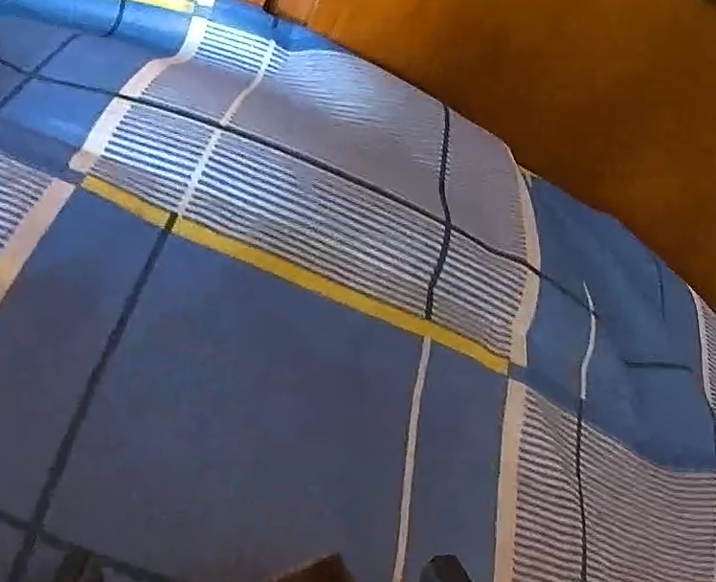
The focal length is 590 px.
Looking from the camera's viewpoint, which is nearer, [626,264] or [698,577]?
[698,577]

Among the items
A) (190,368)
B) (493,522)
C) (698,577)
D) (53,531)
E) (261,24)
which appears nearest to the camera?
(53,531)

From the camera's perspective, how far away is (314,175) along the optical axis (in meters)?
0.222

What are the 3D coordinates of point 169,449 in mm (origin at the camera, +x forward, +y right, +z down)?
(140, -48, 40)

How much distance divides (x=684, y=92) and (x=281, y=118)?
0.231 metres

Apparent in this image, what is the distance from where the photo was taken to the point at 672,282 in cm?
32.5

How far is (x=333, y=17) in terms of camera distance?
0.286m

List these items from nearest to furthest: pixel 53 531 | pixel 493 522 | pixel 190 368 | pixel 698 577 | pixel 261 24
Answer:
pixel 53 531, pixel 190 368, pixel 493 522, pixel 698 577, pixel 261 24

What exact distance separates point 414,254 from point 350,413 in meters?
0.073

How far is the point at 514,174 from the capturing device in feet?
0.903

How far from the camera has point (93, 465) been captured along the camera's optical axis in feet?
0.417

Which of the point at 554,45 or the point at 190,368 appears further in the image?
the point at 554,45

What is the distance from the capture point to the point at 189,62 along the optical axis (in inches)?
9.80

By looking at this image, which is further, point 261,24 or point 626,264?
point 626,264

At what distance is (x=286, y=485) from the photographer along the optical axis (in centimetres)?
15.0

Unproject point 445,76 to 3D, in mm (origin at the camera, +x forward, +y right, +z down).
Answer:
(305, 50, -118)

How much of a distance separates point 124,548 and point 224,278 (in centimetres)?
9.0

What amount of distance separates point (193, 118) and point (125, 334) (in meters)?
0.098

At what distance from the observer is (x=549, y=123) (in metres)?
0.317

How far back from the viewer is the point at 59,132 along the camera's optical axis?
0.184 m

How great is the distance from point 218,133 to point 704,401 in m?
0.253

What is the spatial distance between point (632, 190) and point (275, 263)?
0.254m

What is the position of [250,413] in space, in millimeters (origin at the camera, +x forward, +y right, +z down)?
(158, -30, 34)
